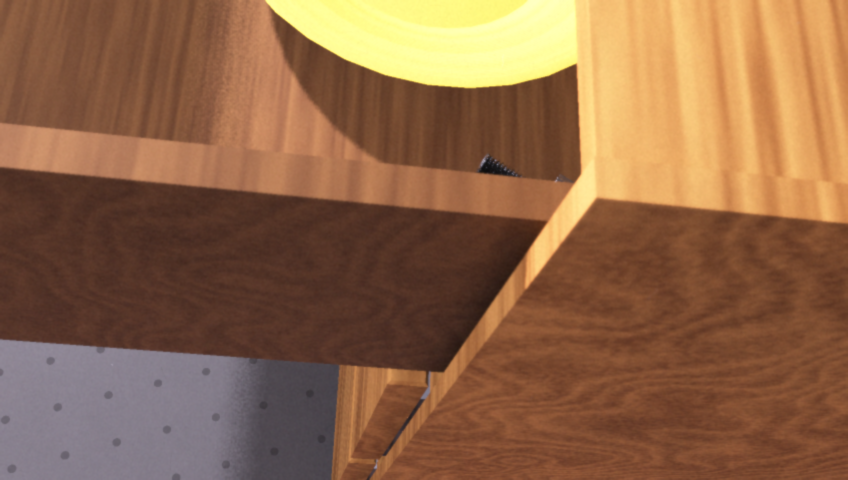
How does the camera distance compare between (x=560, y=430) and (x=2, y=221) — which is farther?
(x=560, y=430)

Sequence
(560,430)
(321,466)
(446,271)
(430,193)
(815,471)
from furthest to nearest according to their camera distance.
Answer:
(321,466), (815,471), (560,430), (446,271), (430,193)

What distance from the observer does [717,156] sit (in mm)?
130

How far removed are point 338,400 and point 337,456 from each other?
0.045m

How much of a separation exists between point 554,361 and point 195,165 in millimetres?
90

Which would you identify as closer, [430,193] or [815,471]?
[430,193]

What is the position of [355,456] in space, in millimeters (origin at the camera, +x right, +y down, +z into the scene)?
(-28, 88, 368)

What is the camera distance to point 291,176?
154mm

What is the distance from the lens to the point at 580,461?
308 mm

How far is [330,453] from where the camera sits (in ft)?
1.688

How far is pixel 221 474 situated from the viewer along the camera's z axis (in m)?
0.501

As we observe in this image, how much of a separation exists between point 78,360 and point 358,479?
192 millimetres

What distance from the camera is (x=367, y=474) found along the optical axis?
41.0cm

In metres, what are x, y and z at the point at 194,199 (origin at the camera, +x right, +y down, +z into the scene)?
(-0.039, -0.007, 0.155)

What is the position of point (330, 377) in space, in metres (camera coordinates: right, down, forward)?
(-0.055, 0.081, 0.532)

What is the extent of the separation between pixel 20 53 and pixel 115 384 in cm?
28.4

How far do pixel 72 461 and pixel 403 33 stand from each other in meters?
0.335

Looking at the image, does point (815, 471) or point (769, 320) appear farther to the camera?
point (815, 471)

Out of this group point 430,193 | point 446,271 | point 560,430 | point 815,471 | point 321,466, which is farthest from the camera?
point 321,466

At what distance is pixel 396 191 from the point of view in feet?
0.511

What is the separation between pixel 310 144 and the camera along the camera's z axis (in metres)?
0.271

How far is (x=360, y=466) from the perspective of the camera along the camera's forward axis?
0.391 metres

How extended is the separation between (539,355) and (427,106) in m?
0.114
